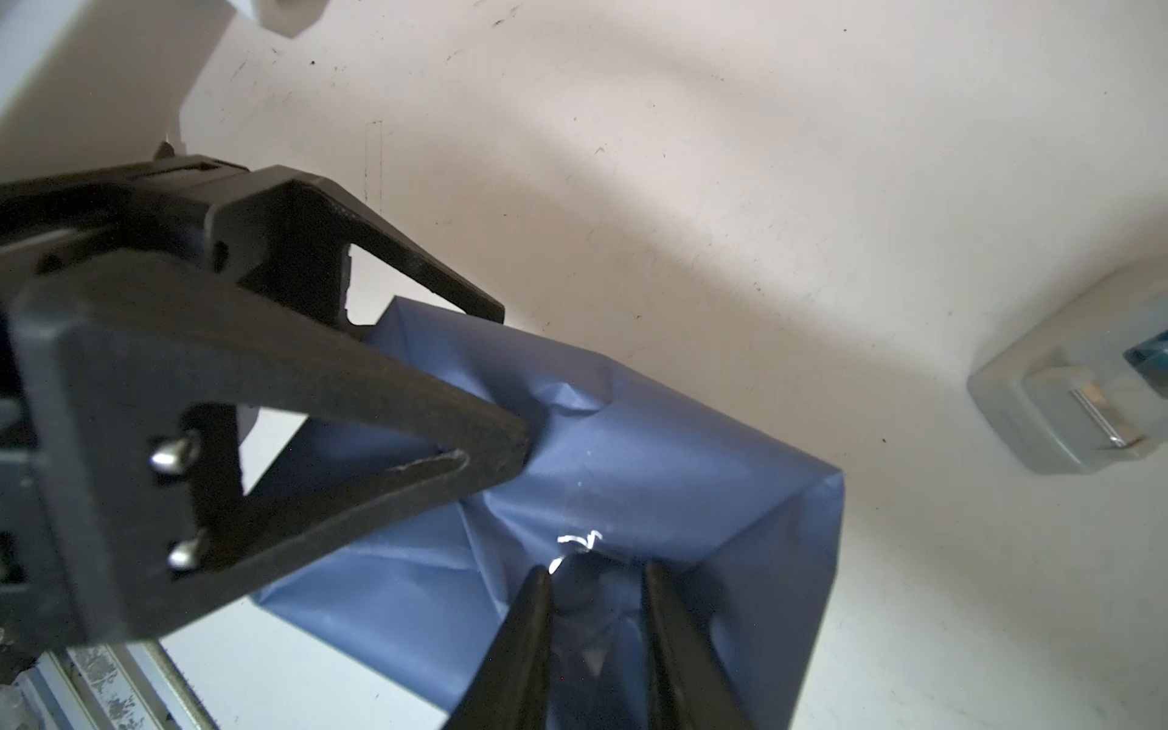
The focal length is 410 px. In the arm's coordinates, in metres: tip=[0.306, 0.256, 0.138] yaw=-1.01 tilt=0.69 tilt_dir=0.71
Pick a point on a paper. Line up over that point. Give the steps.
Paper: pixel (663, 481)
Going straight down, the gripper lands at: (594, 590)
Offset right in the image ≈ 0.017 m
Offset up in the image ≈ 0.023 m
Image right, in the arm's axes = (cos(yaw), sin(yaw)) = (cos(-1.01), sin(-1.01)) = (0.532, -0.847)
Image up, in the arm's axes = (-sin(yaw), cos(yaw)) = (0.847, 0.532)
Move = offset right * image right + offset up * image up = 0.017 * (0.532, -0.847) + 0.023 * (0.847, 0.532) = (0.029, -0.002) m
Goal = tip + move = (0.306, 0.256) + (0.029, -0.002) = (0.335, 0.254) m
Length of the move = sqrt(0.029^2 + (-0.002)^2) = 0.029 m
Lined up to begin with (within 0.02 m)? 0.029 >= 0.02, so no
